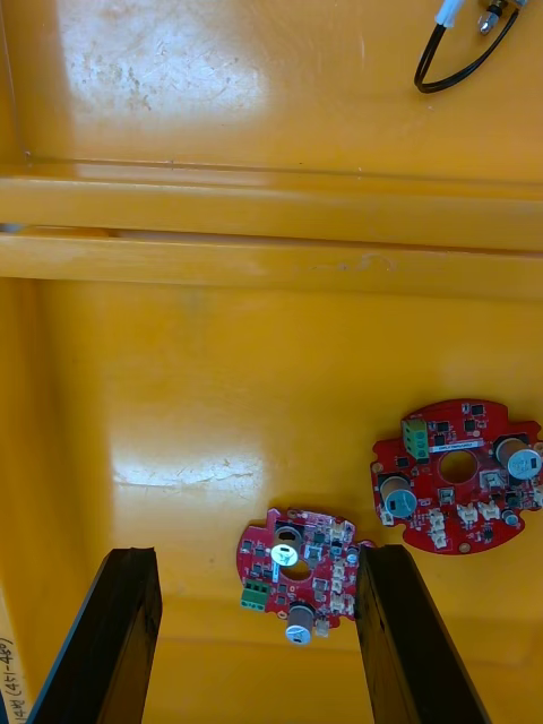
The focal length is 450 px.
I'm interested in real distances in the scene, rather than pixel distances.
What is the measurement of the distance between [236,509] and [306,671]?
5.50 inches

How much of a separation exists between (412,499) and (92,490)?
183mm

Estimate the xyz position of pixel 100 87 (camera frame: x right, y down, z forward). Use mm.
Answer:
(-68, -111, 186)

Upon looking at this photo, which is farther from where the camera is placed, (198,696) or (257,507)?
(198,696)

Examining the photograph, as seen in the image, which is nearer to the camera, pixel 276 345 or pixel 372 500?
pixel 276 345

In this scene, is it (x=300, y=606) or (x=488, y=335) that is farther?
(x=300, y=606)

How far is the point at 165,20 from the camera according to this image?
17.6 centimetres

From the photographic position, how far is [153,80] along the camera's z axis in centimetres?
18.4

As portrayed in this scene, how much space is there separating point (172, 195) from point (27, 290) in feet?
0.37

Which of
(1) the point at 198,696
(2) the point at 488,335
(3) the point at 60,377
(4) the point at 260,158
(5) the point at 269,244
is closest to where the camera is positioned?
(5) the point at 269,244

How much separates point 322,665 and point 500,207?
31.4 cm

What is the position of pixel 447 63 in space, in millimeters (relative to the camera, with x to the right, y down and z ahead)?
(75, -115, 175)

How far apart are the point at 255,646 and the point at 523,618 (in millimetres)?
180

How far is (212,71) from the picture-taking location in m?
0.18

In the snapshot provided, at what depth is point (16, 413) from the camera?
21.2 cm

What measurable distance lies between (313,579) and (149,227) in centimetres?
22.8

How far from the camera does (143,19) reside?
6.94 inches

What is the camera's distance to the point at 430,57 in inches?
5.97

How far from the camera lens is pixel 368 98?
0.596 feet

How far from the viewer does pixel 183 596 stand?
295 millimetres

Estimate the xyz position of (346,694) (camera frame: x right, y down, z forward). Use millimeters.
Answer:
(58, 232, 297)

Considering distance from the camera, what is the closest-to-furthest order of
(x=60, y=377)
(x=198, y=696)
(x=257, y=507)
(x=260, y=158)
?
(x=260, y=158) → (x=60, y=377) → (x=257, y=507) → (x=198, y=696)

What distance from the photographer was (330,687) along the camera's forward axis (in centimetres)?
29.8
